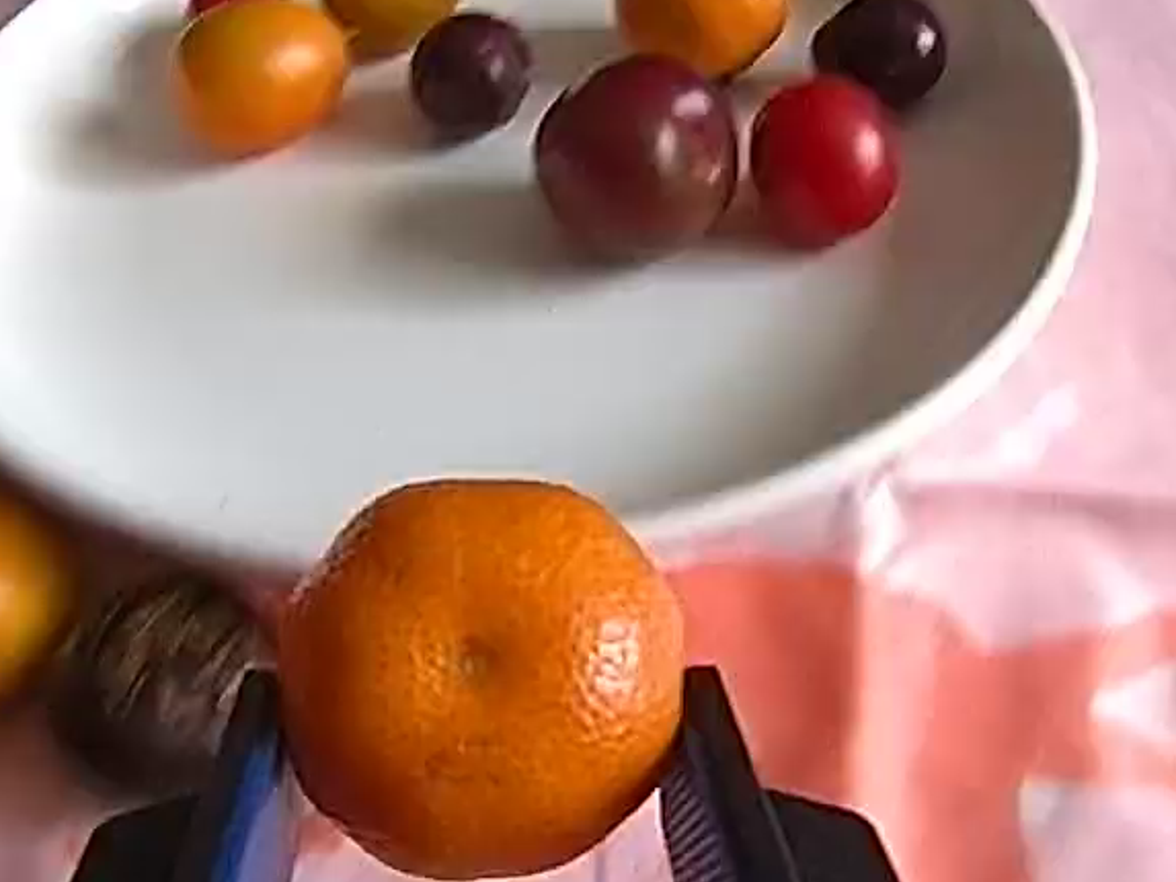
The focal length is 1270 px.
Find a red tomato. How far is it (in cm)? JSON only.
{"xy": [819, 154], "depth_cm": 23.1}
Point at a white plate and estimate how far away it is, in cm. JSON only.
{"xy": [193, 349], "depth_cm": 24.8}
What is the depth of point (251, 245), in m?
0.268
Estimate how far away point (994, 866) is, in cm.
16.3
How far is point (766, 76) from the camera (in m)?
0.285
